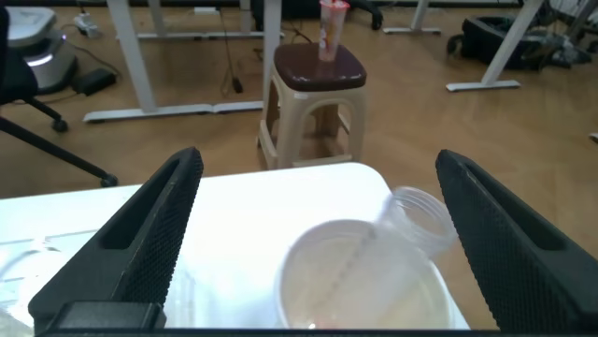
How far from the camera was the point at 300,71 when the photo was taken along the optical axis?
3.191 feet

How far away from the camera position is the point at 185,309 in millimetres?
194

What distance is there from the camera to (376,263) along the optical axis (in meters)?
0.15

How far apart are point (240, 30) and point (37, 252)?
2.46 metres

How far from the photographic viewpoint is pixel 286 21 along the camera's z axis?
2571mm

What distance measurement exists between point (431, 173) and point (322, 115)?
0.56 metres

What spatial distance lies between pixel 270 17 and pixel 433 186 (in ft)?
3.29

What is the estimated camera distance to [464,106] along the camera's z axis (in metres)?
1.80

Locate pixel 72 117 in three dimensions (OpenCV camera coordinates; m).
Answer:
(-1.073, -0.260, 1.435)

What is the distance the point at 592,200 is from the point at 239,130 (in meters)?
1.63

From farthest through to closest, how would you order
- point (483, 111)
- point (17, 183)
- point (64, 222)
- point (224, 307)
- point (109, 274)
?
point (483, 111) → point (17, 183) → point (64, 222) → point (224, 307) → point (109, 274)

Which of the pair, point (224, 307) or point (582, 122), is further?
point (582, 122)

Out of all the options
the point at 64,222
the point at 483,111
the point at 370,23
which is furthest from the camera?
the point at 370,23

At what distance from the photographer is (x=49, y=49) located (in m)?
1.55

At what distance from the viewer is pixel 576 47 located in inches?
95.35

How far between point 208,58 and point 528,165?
1913mm

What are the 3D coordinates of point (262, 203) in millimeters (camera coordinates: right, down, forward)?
(-31, 28, 273)

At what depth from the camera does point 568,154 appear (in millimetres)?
1559

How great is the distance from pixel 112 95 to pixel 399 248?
1.82m

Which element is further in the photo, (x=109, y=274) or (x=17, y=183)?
(x=17, y=183)

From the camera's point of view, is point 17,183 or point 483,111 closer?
point 17,183

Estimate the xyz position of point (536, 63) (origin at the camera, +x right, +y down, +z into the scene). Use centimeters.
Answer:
(176.9, -80.0, 221.1)

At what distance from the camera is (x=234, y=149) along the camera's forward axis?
137.0cm
